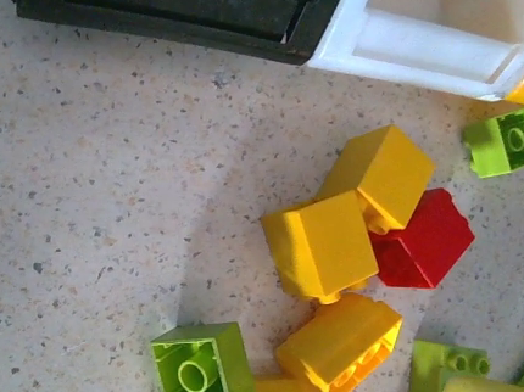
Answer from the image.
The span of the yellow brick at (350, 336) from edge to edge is 5.0 cm.
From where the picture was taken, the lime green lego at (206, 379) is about 17.8 cm away.
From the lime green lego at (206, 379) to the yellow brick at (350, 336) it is 6.6 cm.
